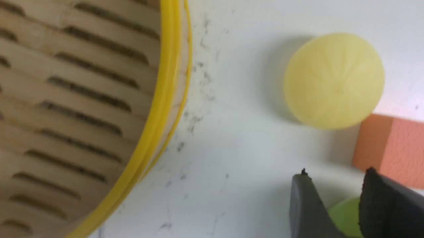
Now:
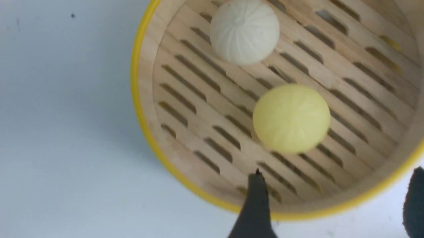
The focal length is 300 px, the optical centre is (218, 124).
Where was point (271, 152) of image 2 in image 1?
[26, 150]
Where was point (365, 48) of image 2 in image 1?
out of view
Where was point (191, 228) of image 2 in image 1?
out of view
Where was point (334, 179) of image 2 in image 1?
[113, 156]
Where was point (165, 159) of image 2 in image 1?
out of view
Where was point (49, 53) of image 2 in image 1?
out of view
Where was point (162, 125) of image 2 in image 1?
out of view
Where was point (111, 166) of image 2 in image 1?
out of view
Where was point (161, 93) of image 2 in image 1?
out of view
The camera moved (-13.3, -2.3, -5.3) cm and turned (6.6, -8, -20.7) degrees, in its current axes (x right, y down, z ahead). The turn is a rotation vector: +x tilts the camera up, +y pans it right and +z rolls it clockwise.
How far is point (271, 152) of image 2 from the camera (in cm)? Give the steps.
In image 1: (26, 150)
Lens distortion: small
With the camera's turn undone = (26, 150) rotated by (-6.6, 8, 20.7) degrees = (76, 123)
Shift in x = 76 - 271 = -195 px
Pixels from centre = 76 - 218 = -142 px
Depth = (focal length × move right - pixels from centre × move ahead) / shift = (300 × (-13.3) - (-142) × (-5.3)) / (-195) = (-3990 - 752.6) / (-195) = -4742.6 / (-195) = 24.3 cm
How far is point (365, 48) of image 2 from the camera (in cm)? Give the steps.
In image 1: out of view, so can't triangulate
Depth ≈ 23.2 cm
